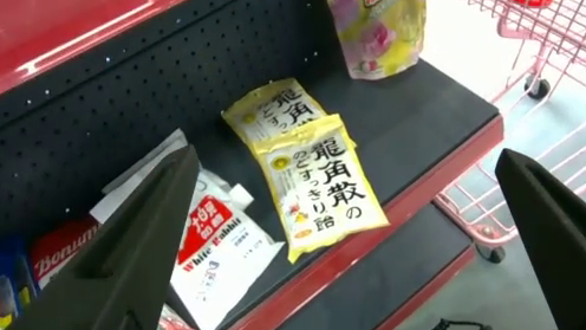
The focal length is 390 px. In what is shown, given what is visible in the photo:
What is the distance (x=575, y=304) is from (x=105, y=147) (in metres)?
0.58

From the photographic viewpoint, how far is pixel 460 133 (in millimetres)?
563

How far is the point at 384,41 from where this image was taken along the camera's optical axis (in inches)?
23.71

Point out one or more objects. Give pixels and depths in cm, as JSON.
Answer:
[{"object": "candy bags", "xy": [320, 183], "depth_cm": 52.2}]

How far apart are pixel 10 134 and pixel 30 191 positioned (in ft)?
0.30

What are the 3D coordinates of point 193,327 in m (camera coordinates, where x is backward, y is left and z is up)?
(-0.466, 0.117, -0.193)

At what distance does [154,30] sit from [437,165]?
41.6 cm

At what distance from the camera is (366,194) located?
0.50 meters

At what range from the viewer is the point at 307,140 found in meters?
0.57

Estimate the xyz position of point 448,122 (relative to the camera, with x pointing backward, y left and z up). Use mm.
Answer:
(-576, -235, 63)

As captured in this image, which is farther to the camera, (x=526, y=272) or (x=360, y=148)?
(x=526, y=272)

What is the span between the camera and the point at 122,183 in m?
0.56

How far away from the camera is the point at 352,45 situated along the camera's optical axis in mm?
612

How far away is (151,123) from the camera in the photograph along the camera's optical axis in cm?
58.6

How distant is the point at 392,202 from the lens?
0.52m

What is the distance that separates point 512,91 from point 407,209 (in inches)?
33.00

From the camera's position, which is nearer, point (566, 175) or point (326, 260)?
point (326, 260)
